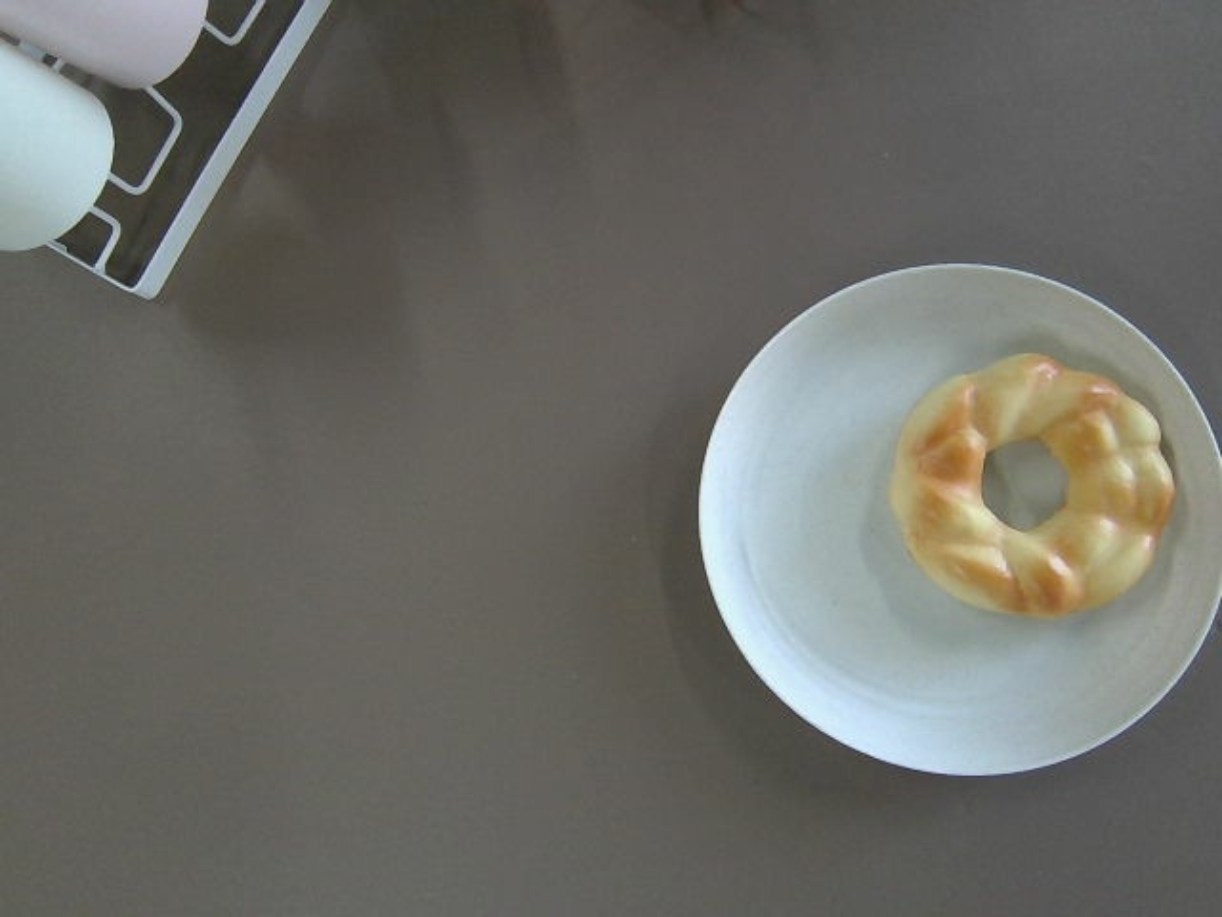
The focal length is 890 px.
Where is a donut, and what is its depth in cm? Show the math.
Location: (1058, 568)
Endpoints: (899, 441), (1160, 534)
Size in the image = √((1160 - 899)² + (534 - 441)²) = 277 px
Real size ≈ 10.5 cm
Distance = focal length · real size / size in the image = 890 · 10.5 / 277 = 33.7 cm
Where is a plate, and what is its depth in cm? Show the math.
Location: (940, 686)
Endpoints: (960, 266), (960, 772)
Size in the image = 772 - 266 = 506 px
Real size ≈ 20.2 cm
Distance = focal length · real size / size in the image = 890 · 20.2 / 506 = 35.5 cm
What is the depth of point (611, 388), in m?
0.39
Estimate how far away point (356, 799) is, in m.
0.39
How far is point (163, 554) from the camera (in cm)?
41.4
